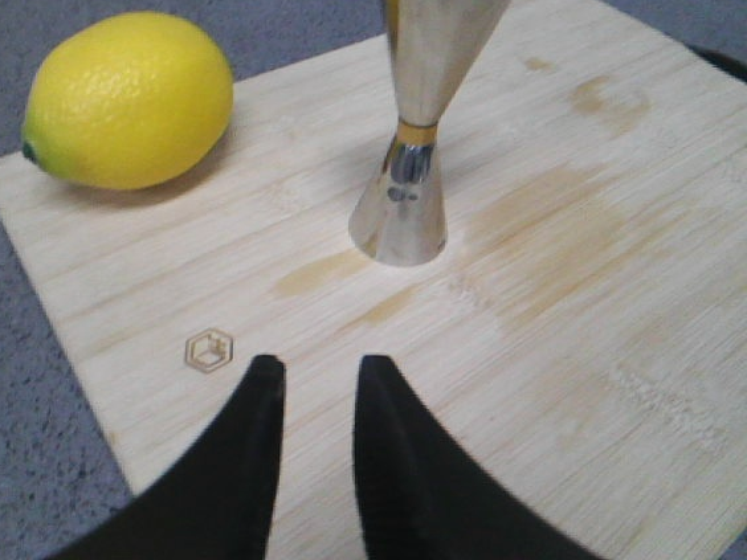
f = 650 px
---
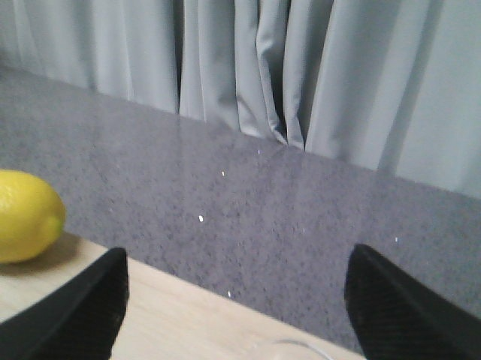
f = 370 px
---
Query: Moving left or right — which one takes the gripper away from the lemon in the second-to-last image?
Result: Right.
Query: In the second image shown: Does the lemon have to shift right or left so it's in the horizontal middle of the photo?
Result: Right.
